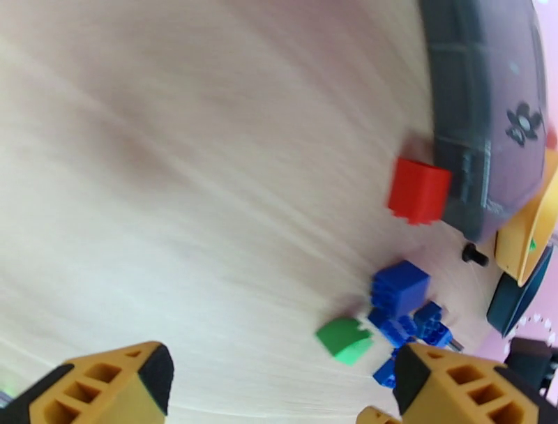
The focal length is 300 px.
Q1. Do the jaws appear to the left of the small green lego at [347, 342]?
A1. yes

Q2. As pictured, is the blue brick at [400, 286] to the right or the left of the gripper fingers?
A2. right

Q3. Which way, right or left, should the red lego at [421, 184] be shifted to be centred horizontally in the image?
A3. left

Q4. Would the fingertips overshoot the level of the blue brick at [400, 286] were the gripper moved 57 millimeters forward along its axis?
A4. no

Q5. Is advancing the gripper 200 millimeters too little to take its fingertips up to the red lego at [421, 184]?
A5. no

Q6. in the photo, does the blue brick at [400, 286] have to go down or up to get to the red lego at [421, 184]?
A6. up

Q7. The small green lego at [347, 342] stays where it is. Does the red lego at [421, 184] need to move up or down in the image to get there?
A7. down

